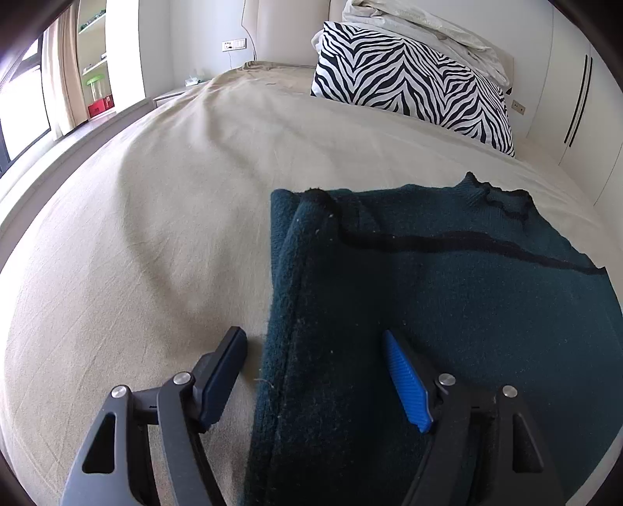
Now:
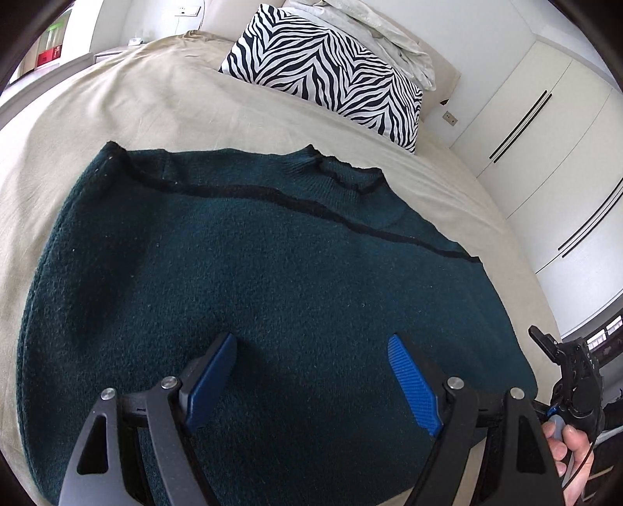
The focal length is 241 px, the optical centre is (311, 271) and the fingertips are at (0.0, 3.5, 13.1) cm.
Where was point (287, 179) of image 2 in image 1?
[471, 215]
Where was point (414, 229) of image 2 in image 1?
[559, 248]
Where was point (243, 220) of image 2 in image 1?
[481, 276]
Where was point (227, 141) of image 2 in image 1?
[390, 172]
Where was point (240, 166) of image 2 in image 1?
[429, 205]
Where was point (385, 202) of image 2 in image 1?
[537, 226]
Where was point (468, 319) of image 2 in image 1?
[609, 332]
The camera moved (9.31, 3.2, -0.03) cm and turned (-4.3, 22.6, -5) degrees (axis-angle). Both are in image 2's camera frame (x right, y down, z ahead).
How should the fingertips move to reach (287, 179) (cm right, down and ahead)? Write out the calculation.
Same point in image 1: (471, 215)
Lens distortion: too large to triangulate
Estimated depth ≈ 21.7 cm
Right of the camera ≈ -2.3 cm
Down from the camera ≈ -8.7 cm
Offset = (right, down, depth) - fingertips = (-2.3, -8.7, 21.7) - (0.0, 3.5, 13.1) = (-2.3, -12.2, 8.6) cm
Between the fingers? no
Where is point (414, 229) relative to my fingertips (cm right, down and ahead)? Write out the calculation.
Same point in image 1: (559, 248)
Lens distortion: too large to triangulate
Estimated depth ≈ 27.7 cm
Right of the camera ≈ 12.8 cm
Down from the camera ≈ -5.2 cm
Offset = (right, down, depth) - fingertips = (12.8, -5.2, 27.7) - (0.0, 3.5, 13.1) = (12.8, -8.7, 14.6) cm
Between the fingers? no
